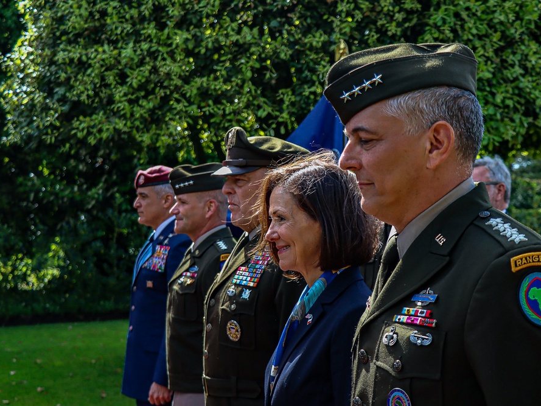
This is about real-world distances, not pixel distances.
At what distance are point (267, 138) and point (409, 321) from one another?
2.34 metres

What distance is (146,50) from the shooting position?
758 centimetres

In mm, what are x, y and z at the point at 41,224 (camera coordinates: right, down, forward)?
(-4358, 405, 12689)

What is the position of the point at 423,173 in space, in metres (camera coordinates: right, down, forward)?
(0.39, -0.08, 1.73)

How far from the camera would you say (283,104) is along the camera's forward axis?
7109 millimetres

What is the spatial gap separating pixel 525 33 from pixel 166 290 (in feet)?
15.2

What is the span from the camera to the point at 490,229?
1.61 m

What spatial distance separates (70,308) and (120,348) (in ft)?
9.38

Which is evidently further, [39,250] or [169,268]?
[39,250]

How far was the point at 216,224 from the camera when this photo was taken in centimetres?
460

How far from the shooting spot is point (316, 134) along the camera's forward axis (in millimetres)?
4937

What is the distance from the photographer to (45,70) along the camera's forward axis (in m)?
8.69

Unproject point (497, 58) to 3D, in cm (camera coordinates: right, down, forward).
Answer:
(239, -152, 702)

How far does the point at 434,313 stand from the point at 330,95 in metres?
0.69

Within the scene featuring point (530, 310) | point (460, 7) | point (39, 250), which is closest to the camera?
point (530, 310)

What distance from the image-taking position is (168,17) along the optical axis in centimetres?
757

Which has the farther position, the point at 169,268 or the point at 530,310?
the point at 169,268

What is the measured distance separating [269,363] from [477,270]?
1.22m

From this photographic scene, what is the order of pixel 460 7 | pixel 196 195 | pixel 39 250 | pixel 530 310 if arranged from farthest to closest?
pixel 39 250 > pixel 460 7 > pixel 196 195 > pixel 530 310

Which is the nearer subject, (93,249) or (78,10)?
(78,10)

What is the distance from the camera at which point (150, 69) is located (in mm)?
7477

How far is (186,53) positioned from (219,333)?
4.97 m

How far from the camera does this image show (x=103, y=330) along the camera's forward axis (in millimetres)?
11743
